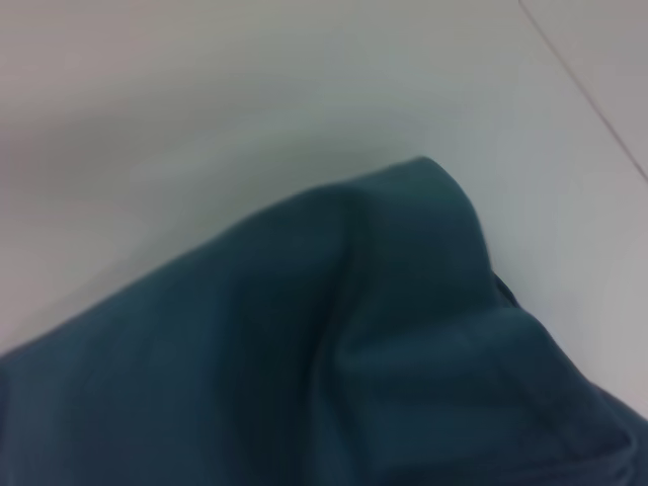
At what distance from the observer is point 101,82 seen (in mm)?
280

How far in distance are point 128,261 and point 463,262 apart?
0.14 metres

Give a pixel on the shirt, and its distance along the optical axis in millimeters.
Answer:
[384, 344], 237 millimeters

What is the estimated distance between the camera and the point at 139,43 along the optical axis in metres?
0.29

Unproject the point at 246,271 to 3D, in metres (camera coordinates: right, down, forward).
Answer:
(-0.032, 0.010, 0.233)

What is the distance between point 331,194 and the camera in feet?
0.86

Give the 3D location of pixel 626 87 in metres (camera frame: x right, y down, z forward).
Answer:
(0.182, -0.097, 0.382)

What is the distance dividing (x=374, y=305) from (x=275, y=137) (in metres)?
0.10

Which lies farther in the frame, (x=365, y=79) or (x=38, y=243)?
(x=365, y=79)

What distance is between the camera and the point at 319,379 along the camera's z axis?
23.5 cm

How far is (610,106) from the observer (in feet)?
1.22

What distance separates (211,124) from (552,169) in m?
0.19

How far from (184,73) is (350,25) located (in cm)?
9.8

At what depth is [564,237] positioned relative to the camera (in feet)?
1.07

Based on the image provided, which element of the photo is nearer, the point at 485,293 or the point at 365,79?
the point at 485,293

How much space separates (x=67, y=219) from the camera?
25.4 cm

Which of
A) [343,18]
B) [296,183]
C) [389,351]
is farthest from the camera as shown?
[343,18]

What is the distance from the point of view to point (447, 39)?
1.156 ft
